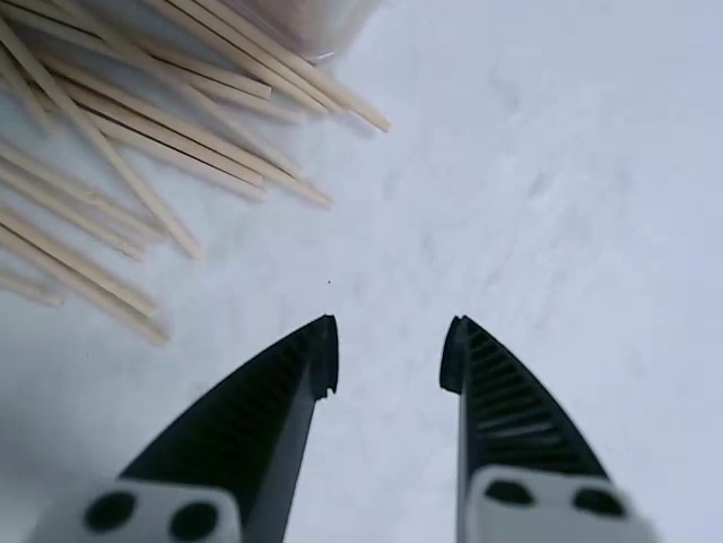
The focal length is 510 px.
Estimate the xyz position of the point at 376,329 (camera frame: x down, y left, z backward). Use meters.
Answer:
(0.030, -0.010, -0.236)

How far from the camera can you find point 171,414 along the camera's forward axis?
23.1 centimetres

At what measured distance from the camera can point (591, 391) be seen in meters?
0.256

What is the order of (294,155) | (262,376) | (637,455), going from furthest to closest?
(637,455), (294,155), (262,376)

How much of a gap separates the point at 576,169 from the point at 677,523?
20.0 cm

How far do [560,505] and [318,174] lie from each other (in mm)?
171

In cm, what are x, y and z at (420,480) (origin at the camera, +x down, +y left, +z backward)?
(10.6, -3.2, -25.2)

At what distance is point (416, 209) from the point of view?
229mm

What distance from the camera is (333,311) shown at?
23.3 cm

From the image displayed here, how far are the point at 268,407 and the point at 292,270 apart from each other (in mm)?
130

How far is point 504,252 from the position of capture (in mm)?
238

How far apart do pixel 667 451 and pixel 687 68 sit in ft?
0.622

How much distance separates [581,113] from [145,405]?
0.234m

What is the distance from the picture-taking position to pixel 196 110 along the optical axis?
209 millimetres

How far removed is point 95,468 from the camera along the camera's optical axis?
23.0 cm

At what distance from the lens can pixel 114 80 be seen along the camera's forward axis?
204 millimetres

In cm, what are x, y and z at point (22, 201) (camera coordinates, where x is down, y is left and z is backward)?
(-2.5, 13.4, -20.7)

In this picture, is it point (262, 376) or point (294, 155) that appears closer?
point (262, 376)

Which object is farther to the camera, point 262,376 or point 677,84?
point 677,84

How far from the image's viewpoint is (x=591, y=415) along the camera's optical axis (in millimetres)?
258

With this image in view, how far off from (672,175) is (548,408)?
0.195m

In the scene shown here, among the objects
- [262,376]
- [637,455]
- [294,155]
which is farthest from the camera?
[637,455]

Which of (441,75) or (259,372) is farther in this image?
(441,75)
